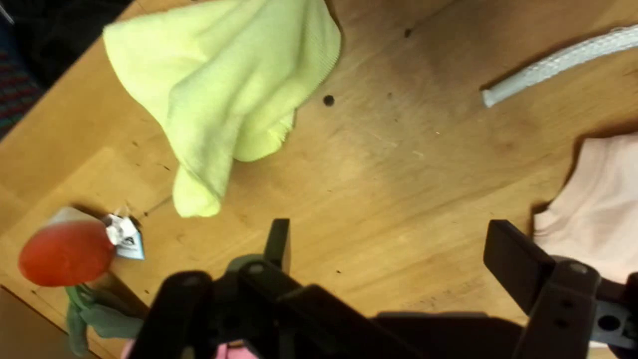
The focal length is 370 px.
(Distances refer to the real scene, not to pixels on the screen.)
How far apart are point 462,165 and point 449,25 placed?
112 millimetres

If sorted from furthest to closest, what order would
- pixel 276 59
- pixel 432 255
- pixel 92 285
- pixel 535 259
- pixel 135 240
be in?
1. pixel 92 285
2. pixel 135 240
3. pixel 432 255
4. pixel 276 59
5. pixel 535 259

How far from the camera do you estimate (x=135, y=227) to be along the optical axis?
392 millimetres

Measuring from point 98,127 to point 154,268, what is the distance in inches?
6.60

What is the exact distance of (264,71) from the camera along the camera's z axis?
0.26 m

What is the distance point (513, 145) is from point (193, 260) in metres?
0.34

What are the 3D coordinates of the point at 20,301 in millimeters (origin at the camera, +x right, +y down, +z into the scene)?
(-395, 157, 481)

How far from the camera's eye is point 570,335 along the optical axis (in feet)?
0.26

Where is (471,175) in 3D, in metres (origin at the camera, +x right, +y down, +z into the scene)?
(0.128, -0.006, 0.311)

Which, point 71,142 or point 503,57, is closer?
point 503,57

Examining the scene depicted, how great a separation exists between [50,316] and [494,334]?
1.924 ft

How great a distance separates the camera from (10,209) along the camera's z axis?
413 millimetres

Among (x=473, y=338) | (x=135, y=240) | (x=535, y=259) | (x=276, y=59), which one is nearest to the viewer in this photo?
(x=473, y=338)

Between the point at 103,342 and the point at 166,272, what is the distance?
184mm

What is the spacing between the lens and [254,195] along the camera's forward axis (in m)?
0.35

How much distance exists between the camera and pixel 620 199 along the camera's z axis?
0.27 m

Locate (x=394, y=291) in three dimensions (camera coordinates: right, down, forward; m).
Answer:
(0.076, 0.115, 0.380)

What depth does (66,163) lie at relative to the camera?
0.37 meters

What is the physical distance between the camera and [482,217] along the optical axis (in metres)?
0.33

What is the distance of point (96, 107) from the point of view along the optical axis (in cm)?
33.6

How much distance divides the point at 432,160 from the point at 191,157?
19.3 cm

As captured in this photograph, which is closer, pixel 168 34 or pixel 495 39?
pixel 495 39
